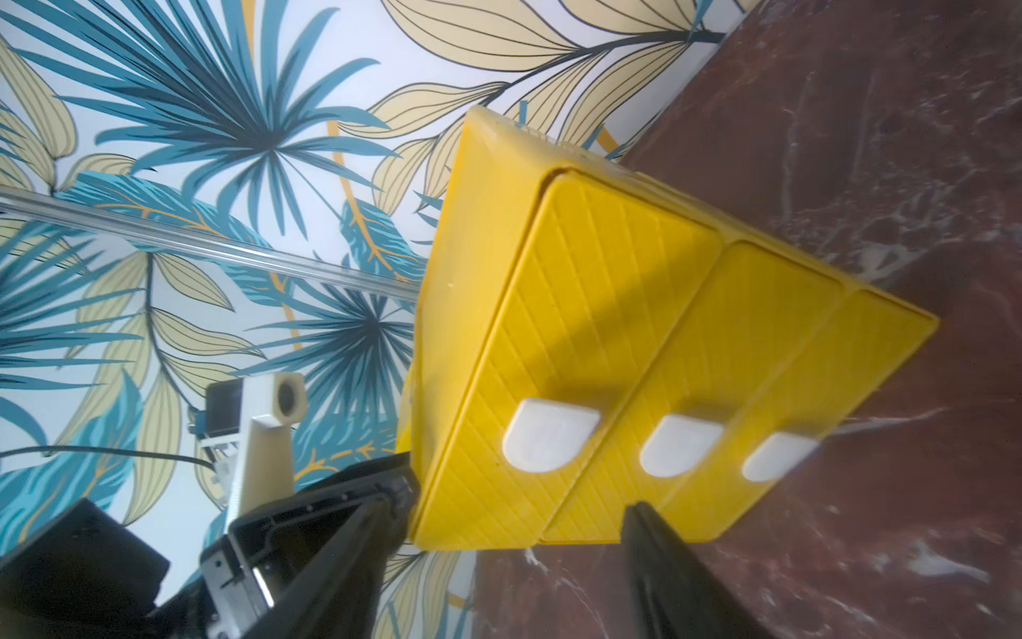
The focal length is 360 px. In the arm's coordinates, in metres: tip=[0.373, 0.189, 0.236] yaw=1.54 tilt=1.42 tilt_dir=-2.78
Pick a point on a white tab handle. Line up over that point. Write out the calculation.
White tab handle: pixel (548, 436)
Spot straight below the gripper: (974, 569)
Error right in the picture ≈ -0.029 m
Error up in the picture ≈ 0.037 m
Picture right, in the arm's axes = (cos(yaw), sin(yaw)) = (cos(1.54), sin(1.54)) = (0.031, 1.000)
Picture up, in the arm's axes = (-sin(yaw), cos(yaw)) = (-1.000, 0.031)
Move = error right × picture right + error up × picture up = -0.029 × (0.031, 1.000) + 0.037 × (-1.000, 0.031) = (-0.038, -0.028) m
Target = tip + move = (0.373, 0.189) + (-0.038, -0.028) = (0.335, 0.161) m
Length of the move = √((-0.038)² + (-0.028)²) = 0.047 m
Lined up already (within 0.02 m)? 0.047 ≥ 0.02, so no
